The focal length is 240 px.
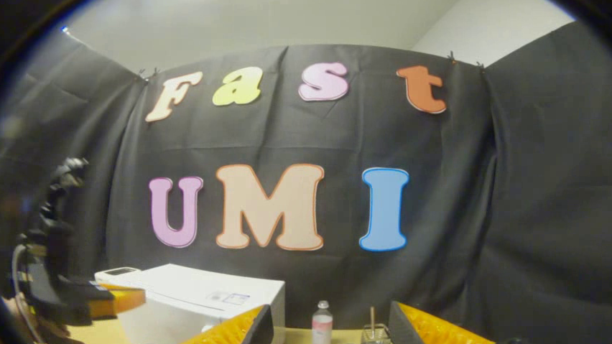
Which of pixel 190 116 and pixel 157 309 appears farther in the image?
pixel 190 116

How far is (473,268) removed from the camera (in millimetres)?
609

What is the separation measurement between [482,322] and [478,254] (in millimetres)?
308

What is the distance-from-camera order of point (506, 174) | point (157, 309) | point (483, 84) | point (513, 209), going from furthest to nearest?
point (483, 84) > point (506, 174) > point (513, 209) > point (157, 309)

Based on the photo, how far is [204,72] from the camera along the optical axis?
941 millimetres

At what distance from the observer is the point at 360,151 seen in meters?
0.749

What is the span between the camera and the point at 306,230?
69.3 centimetres

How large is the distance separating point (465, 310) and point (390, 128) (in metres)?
0.843

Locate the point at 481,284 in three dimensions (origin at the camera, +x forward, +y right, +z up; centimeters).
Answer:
(55.1, 63.1, -43.0)

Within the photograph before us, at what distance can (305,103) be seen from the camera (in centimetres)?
82.5

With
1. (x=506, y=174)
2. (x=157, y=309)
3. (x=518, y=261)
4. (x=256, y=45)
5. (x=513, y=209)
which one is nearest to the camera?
(x=157, y=309)

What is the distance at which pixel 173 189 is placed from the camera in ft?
2.546

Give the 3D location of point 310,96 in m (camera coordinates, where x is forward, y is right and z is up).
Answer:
(0.831, 0.012, 0.325)

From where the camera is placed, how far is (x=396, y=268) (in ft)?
2.112

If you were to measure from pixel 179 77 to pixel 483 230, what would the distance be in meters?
1.534

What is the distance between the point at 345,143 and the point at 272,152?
248mm

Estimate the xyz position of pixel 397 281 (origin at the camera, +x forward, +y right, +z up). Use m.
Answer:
(0.629, 0.300, -0.401)

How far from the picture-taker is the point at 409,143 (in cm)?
74.2

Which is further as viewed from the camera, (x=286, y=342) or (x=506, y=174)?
(x=506, y=174)

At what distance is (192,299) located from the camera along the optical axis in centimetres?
36.5

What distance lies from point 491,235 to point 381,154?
0.528 meters

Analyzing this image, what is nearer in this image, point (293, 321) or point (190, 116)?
point (293, 321)

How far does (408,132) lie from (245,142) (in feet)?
1.885
